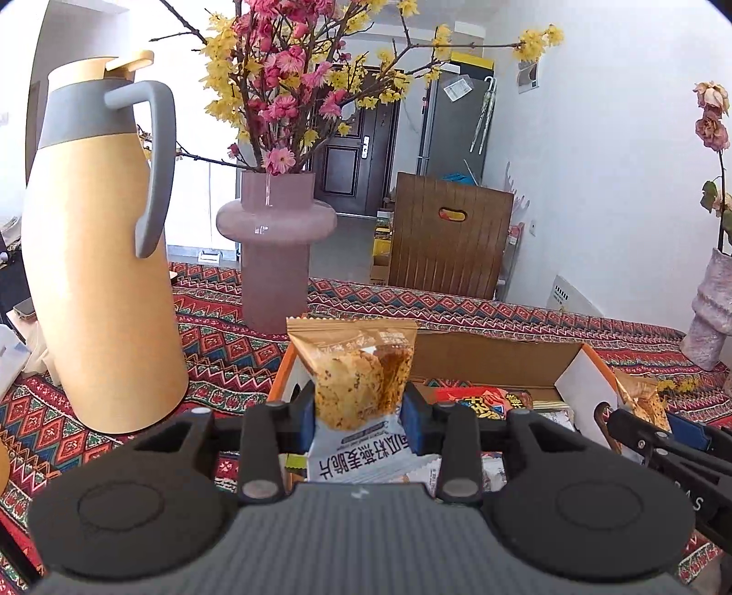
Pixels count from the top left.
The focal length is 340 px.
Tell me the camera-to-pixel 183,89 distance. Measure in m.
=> 2.102
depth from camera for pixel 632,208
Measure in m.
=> 0.867
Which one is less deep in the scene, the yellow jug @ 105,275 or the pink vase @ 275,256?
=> yellow jug
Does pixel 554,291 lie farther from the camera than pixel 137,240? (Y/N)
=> Y
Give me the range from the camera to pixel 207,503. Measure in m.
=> 0.050
